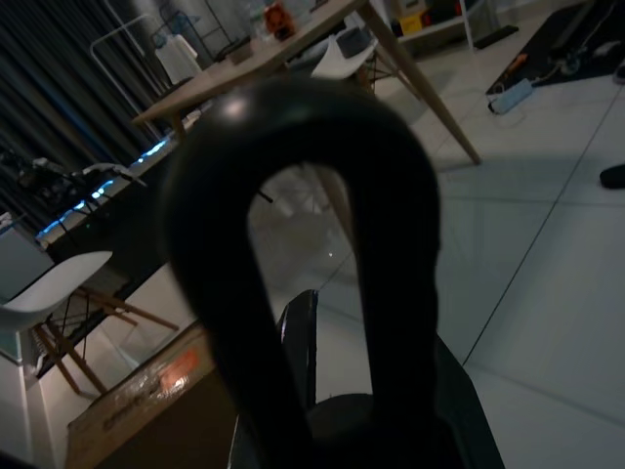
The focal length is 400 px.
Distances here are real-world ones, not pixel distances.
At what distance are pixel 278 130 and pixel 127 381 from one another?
3.529 ft

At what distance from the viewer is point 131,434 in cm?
81.6

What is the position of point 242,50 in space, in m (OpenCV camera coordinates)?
(-0.216, -0.542, 1.198)

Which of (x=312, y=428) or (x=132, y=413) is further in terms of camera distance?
(x=132, y=413)

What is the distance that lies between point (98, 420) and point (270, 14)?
1.07 metres

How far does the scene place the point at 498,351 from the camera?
2.830ft

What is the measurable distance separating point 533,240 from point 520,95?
0.89 m

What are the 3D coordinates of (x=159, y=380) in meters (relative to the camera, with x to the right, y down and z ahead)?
(-0.351, 0.346, 0.898)

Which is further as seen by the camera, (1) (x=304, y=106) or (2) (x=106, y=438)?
(2) (x=106, y=438)

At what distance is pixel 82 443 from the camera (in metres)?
0.86

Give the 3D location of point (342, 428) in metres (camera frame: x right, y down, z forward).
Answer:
(0.005, 0.037, 0.073)

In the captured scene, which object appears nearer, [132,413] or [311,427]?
[311,427]

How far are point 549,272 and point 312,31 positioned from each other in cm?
82.6

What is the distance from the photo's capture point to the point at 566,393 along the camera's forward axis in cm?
73.8

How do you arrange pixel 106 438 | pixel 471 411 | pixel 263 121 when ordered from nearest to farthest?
pixel 263 121, pixel 471 411, pixel 106 438

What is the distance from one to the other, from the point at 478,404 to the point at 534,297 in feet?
3.17

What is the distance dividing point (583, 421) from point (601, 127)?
97.9 centimetres

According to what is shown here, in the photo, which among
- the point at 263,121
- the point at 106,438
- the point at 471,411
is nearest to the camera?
the point at 263,121

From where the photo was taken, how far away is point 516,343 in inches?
33.73

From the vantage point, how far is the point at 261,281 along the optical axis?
6.6 cm

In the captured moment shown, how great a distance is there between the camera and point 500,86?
1.82 metres

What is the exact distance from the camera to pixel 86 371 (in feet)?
4.51

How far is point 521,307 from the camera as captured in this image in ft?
3.00
